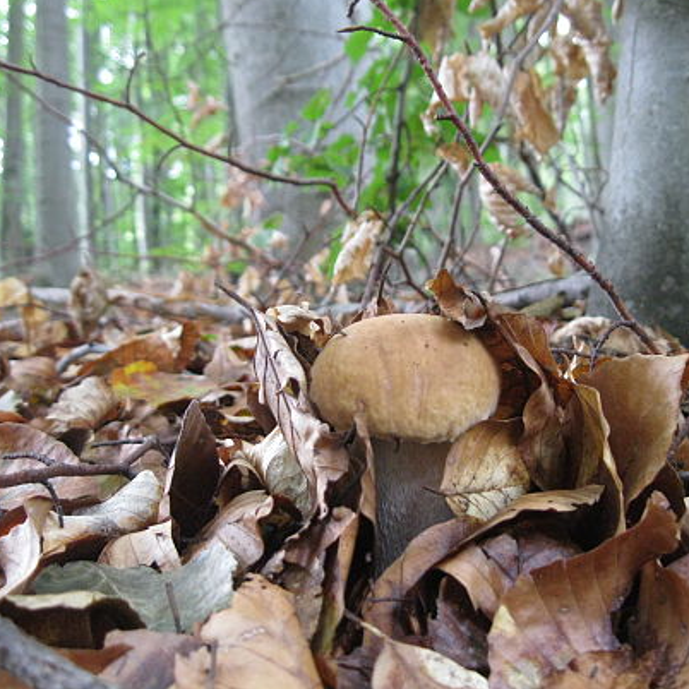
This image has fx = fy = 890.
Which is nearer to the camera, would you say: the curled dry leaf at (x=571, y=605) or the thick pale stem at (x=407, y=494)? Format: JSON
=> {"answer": "curled dry leaf"}
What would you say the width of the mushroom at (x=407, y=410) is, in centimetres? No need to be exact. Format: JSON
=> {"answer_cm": 5}
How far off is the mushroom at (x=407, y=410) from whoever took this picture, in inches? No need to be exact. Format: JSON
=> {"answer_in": 10}
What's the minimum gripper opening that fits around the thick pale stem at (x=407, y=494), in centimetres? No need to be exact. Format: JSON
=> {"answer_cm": 2}
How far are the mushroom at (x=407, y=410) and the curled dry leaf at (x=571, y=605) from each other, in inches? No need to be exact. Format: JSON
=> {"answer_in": 3}
